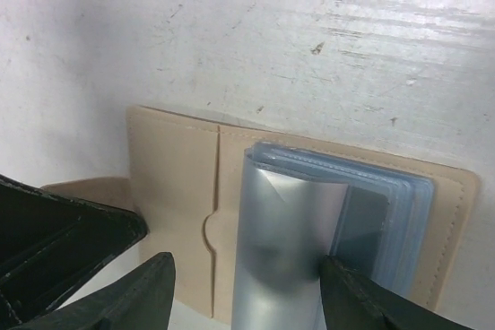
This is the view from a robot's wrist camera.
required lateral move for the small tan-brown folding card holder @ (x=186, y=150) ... Left.
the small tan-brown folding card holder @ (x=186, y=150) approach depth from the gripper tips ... 0.064 m.
